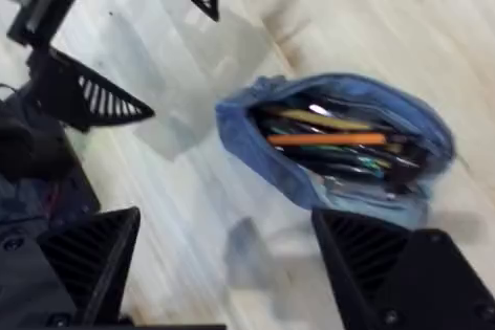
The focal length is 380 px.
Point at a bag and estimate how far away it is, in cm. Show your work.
Pixel: (368, 95)
Endpoints: (217, 120), (450, 164)
Apparent size = √((450 − 217)² + (164 − 120)²) = 237 px
Actual size ≈ 22.5 cm
Depth = focal length × actual size / apparent size = 380 × 22.5 / 237 = 36.1 cm
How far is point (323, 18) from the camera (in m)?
0.426
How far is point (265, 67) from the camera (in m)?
0.440
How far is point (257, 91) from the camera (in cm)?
34.2
